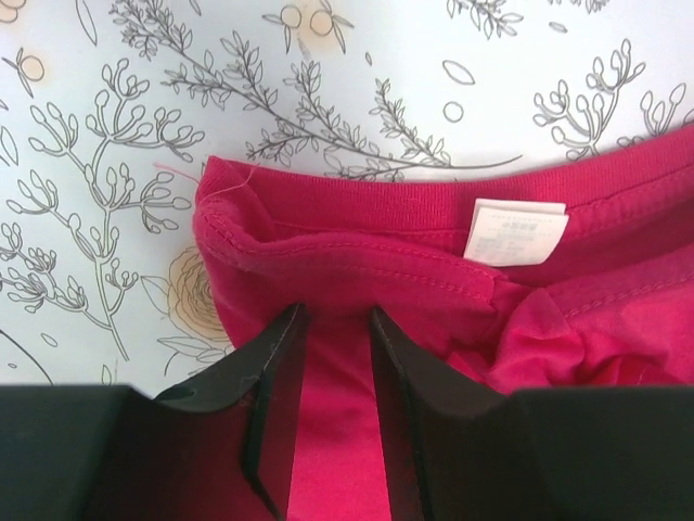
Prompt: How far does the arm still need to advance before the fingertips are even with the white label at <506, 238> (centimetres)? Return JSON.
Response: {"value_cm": 0.9}

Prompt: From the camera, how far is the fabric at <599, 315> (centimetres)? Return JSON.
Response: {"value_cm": 12.7}

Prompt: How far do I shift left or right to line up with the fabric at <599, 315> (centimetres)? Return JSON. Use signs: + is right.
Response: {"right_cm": 8.0}

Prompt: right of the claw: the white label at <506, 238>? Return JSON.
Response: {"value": true}

